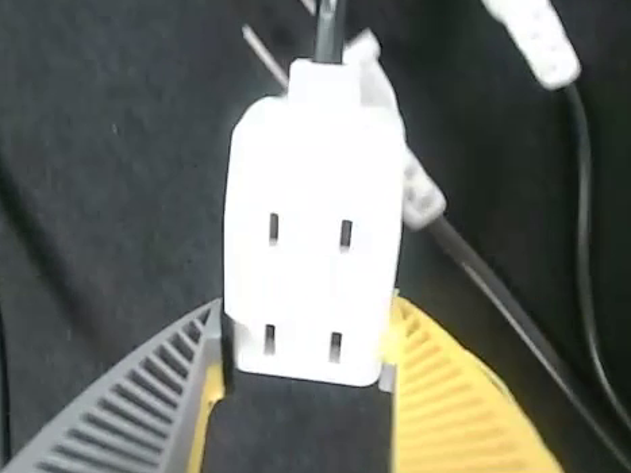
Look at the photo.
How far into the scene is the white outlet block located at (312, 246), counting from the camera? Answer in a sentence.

From the lens, the white outlet block located at (312, 246) is about 0.107 meters away.

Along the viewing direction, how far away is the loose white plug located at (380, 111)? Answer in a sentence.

The range from the camera to the loose white plug located at (380, 111) is 0.104 meters.

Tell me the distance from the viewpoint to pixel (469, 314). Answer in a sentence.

By my estimate, pixel (469, 314) is 0.136 meters from the camera.

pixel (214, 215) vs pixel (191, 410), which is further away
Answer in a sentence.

From the camera's viewpoint, the farther of pixel (214, 215) and pixel (191, 410) is pixel (214, 215).

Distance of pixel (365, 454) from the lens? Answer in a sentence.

The camera sees pixel (365, 454) at a depth of 0.146 meters.

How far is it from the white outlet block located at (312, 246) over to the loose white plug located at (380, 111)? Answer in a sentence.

A string stretched from the white outlet block located at (312, 246) to the loose white plug located at (380, 111) would measure 0.026 meters.

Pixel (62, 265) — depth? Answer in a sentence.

Along the camera's viewing axis, pixel (62, 265) is 0.138 meters out.

